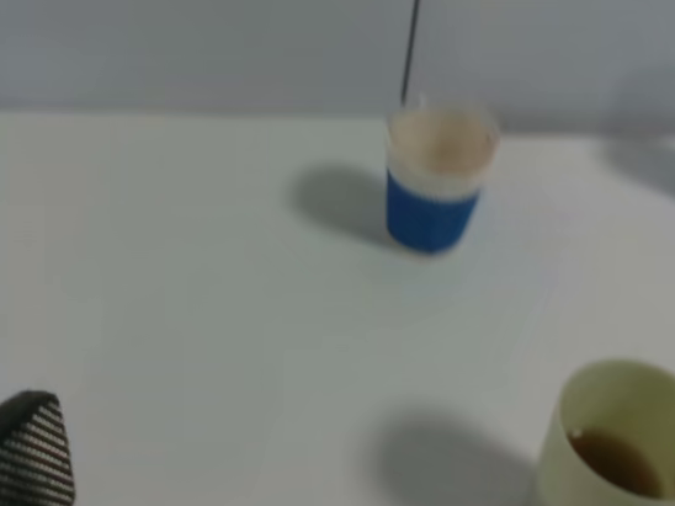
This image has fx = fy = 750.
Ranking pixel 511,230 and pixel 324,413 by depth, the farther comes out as pixel 511,230.
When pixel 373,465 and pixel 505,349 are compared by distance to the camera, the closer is pixel 373,465.
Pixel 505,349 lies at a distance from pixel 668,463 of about 0.141 m.
